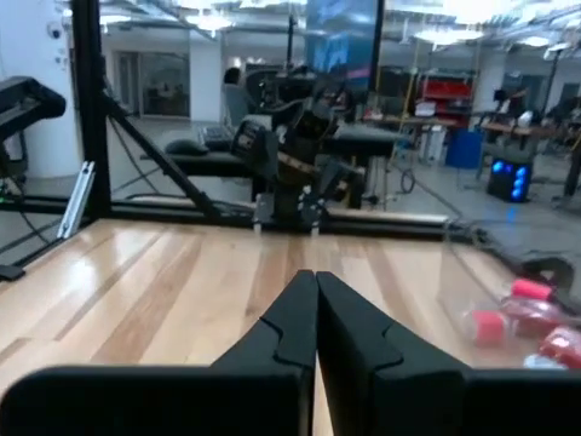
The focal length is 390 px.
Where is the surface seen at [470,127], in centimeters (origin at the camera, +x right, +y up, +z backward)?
(230.2, 115.6, -511.5)

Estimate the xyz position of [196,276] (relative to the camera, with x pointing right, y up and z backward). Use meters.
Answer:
(-0.131, -0.082, -0.545)

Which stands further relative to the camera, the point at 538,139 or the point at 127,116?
the point at 538,139

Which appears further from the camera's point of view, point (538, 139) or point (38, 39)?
point (538, 139)

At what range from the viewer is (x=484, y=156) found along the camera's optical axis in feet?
16.647

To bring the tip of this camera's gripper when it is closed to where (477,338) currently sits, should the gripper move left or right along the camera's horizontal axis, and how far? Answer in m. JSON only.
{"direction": "right", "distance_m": 0.195}

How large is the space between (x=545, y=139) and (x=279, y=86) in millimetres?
5215

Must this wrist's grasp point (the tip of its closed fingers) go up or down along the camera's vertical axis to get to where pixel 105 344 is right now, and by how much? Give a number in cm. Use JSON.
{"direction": "down", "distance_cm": 10.9}

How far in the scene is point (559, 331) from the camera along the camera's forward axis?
1.304 ft

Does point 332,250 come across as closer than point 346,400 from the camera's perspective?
No

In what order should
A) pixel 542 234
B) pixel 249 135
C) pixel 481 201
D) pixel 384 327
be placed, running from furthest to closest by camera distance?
pixel 481 201, pixel 542 234, pixel 249 135, pixel 384 327

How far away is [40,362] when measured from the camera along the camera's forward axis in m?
0.355

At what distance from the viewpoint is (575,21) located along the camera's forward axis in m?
4.421

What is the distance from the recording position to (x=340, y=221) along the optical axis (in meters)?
0.795

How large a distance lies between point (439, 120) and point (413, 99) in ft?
1.425

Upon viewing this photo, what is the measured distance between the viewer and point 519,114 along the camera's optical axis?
4820mm

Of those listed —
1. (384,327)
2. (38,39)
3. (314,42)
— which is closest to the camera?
(384,327)

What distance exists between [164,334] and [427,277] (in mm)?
390

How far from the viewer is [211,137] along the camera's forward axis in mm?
1237

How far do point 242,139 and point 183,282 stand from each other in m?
0.212

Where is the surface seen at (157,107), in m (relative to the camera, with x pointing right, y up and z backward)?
(-1.529, 1.277, -4.498)

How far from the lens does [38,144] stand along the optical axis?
12.008 ft

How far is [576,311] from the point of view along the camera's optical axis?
0.512 metres

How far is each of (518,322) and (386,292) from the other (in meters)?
0.167

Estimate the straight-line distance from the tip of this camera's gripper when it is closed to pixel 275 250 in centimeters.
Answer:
54.9

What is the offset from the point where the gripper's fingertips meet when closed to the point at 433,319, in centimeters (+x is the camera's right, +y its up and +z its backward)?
(16.8, -10.5, -37.7)

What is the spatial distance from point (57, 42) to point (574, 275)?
438.5 centimetres
